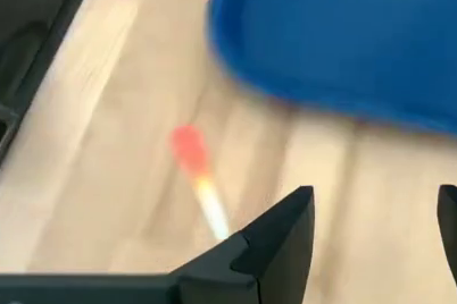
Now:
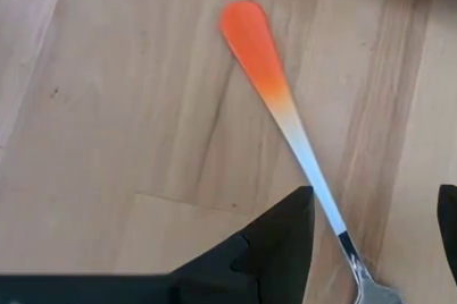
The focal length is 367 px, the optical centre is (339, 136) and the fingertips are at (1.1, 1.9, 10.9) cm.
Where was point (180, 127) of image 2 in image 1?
[144, 198]
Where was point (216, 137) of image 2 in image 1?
[164, 205]
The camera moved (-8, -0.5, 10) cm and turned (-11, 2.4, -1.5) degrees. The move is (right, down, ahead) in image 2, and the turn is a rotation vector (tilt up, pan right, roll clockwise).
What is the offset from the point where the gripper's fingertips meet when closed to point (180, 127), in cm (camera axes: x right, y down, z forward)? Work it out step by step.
Same point in image 1: (144, 198)
Lens distortion: too large to triangulate
Depth by eye ≈ 13.9 cm
Right of the camera = (x − centre x) × depth / focal length = (180 − 339) × 13.9 / 367 = -6.0 cm
Down from the camera = (y − centre y) × depth / focal length = (127 − 136) × 13.9 / 367 = -0.3 cm
Offset = (right, down, depth) − fingertips = (-6.0, -0.3, 13.9) − (1.1, 1.9, 10.9) = (-7.1, -2.2, 3.0) cm
If I closed now, would that point be between the fingertips? no
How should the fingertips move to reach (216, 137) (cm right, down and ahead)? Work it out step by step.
Same point in image 1: (164, 205)
Lens distortion: small
Without the rotation = (164, 205) rotated by (11, -2.4, 1.5) degrees = (147, 130)
Parallax in x = 147 − 216 = -69 px
Pixels from centre = 147 − 339 = -192 px
Depth = (focal length × move right − pixels from centre × move ahead) / parallax = (367 × (-8) − (-192) × 10) / (-69) = (-2936 − (-1920)) / (-69) = -1016 / (-69) = 14.7 cm
Right of the camera = (x − centre x) × depth / focal length = (216 − 339) × 14.7 / 367 = -4.9 cm
Down from the camera = (y − centre y) × depth / focal length = (137 − 136) × 14.7 / 367 = 0.0 cm
Offset = (right, down, depth) − fingertips = (-4.9, 0.0, 14.7) − (1.1, 1.9, 10.9) = (-6.0, -1.9, 3.8) cm
If I closed now, would that point be between the fingertips? no
